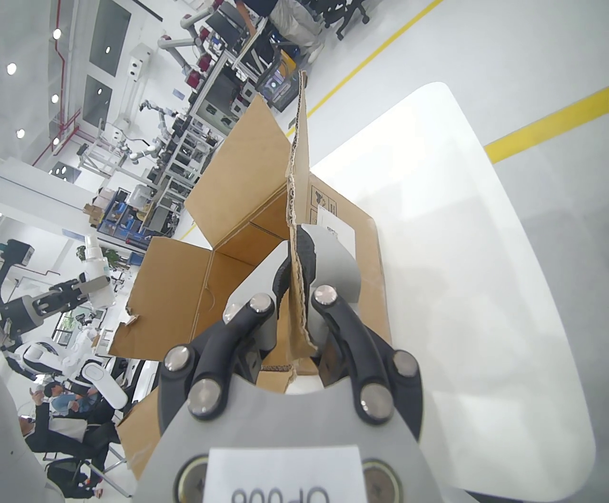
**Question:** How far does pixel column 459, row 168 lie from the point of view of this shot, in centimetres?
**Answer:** 31.5 centimetres

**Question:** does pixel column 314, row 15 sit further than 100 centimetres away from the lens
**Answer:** Yes

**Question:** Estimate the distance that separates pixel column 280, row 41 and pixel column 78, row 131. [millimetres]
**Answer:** 5514 millimetres

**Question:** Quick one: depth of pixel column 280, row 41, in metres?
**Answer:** 2.615 metres

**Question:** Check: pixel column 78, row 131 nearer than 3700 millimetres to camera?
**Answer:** No

